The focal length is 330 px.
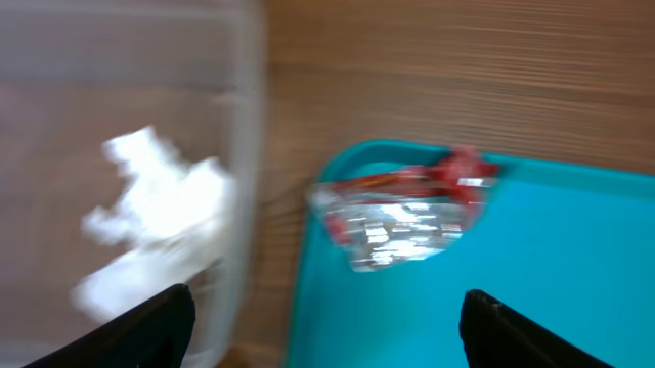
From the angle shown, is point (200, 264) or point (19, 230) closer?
point (200, 264)

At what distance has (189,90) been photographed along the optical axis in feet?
0.853

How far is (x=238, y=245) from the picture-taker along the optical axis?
24.1 cm

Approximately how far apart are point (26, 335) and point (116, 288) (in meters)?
0.105

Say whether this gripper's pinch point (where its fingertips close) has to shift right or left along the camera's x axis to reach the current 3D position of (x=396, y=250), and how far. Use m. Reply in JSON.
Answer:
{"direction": "right", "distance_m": 0.042}

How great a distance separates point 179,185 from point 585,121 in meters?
0.297

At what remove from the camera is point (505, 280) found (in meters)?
0.232

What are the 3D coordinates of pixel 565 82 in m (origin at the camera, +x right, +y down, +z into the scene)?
(0.183, -0.079, 0.254)

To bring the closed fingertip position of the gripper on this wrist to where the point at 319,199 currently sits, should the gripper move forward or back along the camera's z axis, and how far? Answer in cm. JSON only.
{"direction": "forward", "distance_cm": 11.4}

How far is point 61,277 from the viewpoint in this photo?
0.244 m

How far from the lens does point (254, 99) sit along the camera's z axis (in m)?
0.259

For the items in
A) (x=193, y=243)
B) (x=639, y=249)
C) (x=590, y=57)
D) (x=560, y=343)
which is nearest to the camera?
(x=560, y=343)

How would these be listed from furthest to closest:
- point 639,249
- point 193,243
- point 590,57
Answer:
point 590,57 → point 639,249 → point 193,243

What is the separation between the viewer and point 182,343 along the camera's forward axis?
0.089 m

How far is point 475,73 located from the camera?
257mm

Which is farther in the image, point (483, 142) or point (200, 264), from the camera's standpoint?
point (483, 142)

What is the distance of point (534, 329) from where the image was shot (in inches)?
2.69

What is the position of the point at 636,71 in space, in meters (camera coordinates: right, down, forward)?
(0.237, -0.088, 0.254)

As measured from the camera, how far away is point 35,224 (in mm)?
250

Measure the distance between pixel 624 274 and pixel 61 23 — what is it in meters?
0.471

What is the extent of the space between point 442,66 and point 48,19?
0.323 meters

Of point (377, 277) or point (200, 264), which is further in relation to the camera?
point (377, 277)

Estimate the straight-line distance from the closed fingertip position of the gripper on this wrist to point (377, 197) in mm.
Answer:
106

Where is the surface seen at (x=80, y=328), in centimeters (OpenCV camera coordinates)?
(-17.9, 10.4, 23.7)

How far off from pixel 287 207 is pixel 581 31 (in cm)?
26.9

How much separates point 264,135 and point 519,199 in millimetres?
194

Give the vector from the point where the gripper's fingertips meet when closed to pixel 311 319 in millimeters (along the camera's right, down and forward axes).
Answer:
(-11, 61, 138)
